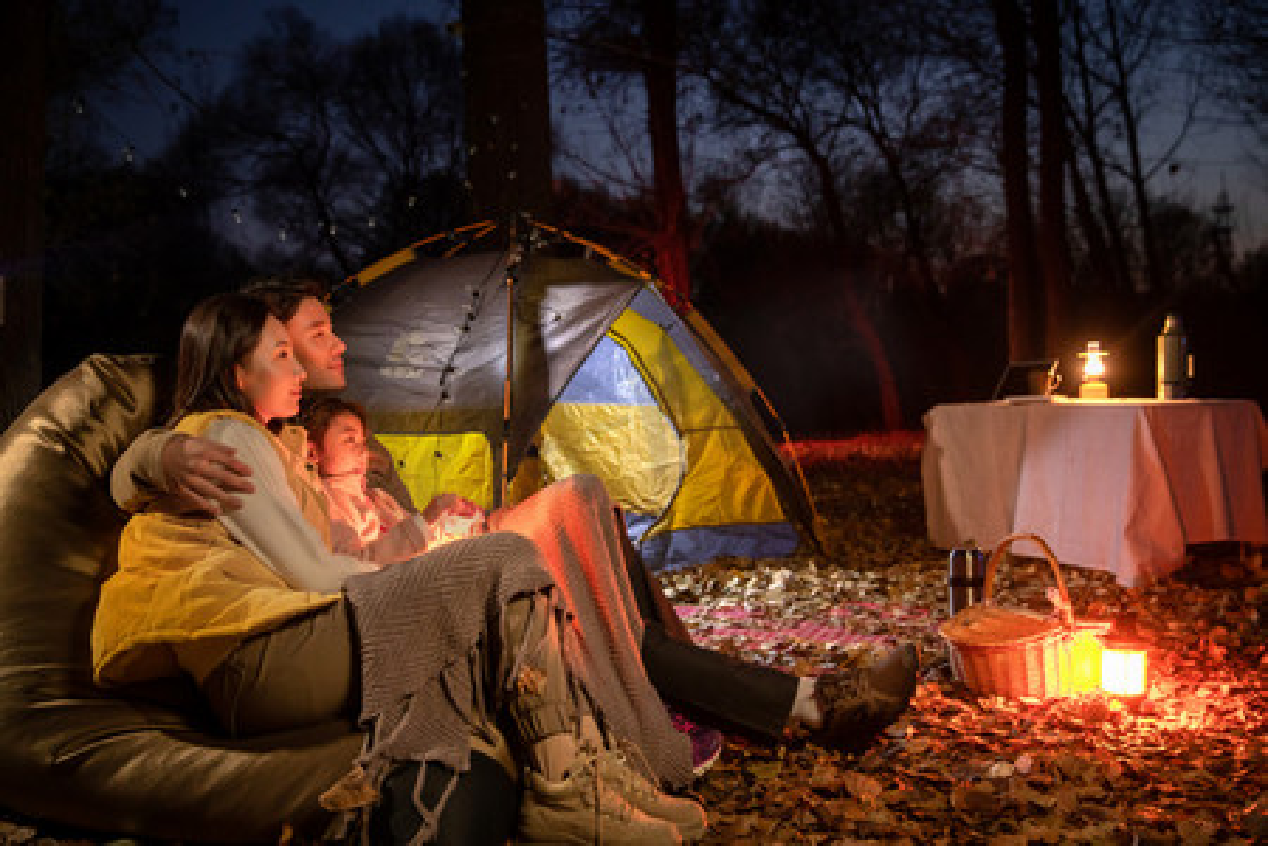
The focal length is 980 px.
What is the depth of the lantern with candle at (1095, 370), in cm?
544.1
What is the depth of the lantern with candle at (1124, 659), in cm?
297.9
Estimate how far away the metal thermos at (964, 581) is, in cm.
367.4
